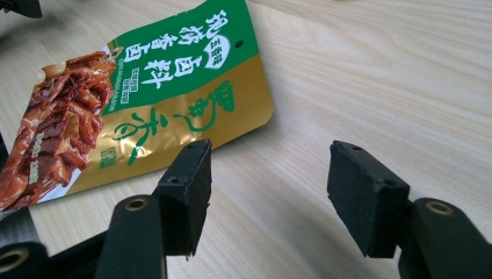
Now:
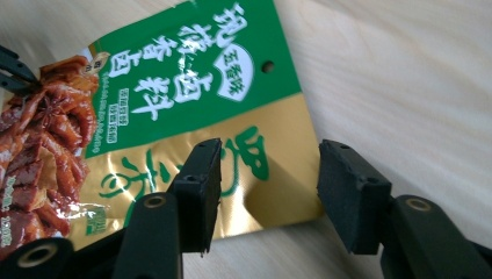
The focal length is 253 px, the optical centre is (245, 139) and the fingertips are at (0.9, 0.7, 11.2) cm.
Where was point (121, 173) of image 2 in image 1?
[130, 123]
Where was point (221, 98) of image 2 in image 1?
[206, 69]
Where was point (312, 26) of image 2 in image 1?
[276, 25]
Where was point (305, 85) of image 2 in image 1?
[268, 60]
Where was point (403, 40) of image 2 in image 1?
[336, 29]
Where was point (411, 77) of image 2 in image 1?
[340, 50]
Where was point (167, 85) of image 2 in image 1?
[169, 65]
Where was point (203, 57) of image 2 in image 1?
[196, 46]
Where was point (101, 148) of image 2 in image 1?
[116, 107]
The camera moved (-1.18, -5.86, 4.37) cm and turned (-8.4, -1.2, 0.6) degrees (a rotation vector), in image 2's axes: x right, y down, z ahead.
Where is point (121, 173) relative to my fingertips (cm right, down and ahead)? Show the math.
Same point in image 1: (130, 123)
Lens distortion: small
With the camera's turn undone = (130, 123) rotated by (8.4, 1.2, -0.6) degrees = (134, 87)
Shift in y = 87 − 173 = -86 px
Pixels from centre = 87 − 139 = -52 px
Depth = (focal length × move down − pixels from centre × move ahead) / shift = (253 × (-5.86) − (-52) × 4.37) / (-86) = (-1482.58 − (-227.24)) / (-86) = -1255.34 / (-86) = 14.6 cm
Right of the camera = (x − centre x) × depth / focal length = (121 − 245) × 14.6 / 253 = -7.2 cm
Down from the camera = (y − centre y) × depth / focal length = (173 − 139) × 14.6 / 253 = 2.0 cm
From the fingertips = (right, down, depth) − fingertips = (-7.2, 2.0, 14.6) − (0.9, 0.7, 11.2) = (-8.1, 1.3, 3.4) cm
Between the fingers? no
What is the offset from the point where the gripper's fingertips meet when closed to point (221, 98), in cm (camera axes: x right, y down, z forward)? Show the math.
Same point in image 1: (206, 69)
Lens distortion: small
With the camera's turn undone = (206, 69) rotated by (8.4, 1.2, -0.6) degrees = (209, 28)
Shift in y = 28 − 98 = -70 px
Pixels from centre = 28 − 139 = -111 px
Depth = (focal length × move down − pixels from centre × move ahead) / shift = (253 × (-5.86) − (-111) × 4.37) / (-70) = (-1482.58 − (-485.07)) / (-70) = -997.51 / (-70) = 14.3 cm
Right of the camera = (x − centre x) × depth / focal length = (221 − 245) × 14.3 / 253 = -1.4 cm
Down from the camera = (y − centre y) × depth / focal length = (98 − 139) × 14.3 / 253 = -2.3 cm
From the fingertips = (right, down, depth) − fingertips = (-1.4, -2.3, 14.3) − (0.9, 0.7, 11.2) = (-2.3, -3.0, 3.1) cm
Between the fingers? no
